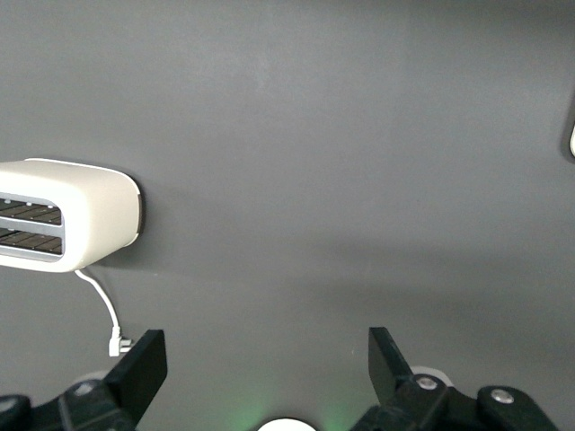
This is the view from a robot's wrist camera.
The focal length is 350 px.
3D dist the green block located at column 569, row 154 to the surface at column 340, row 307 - no green block visible
range the surface at column 546, row 256 to the surface at column 57, row 110 - 33.6 inches
the surface at column 205, row 135 distance to camera - 22.5 inches
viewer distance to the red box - can't see any red box
